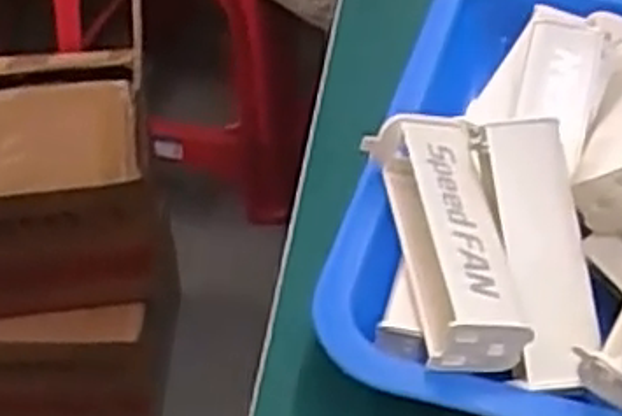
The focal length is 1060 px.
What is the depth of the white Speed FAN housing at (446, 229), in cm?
39.4
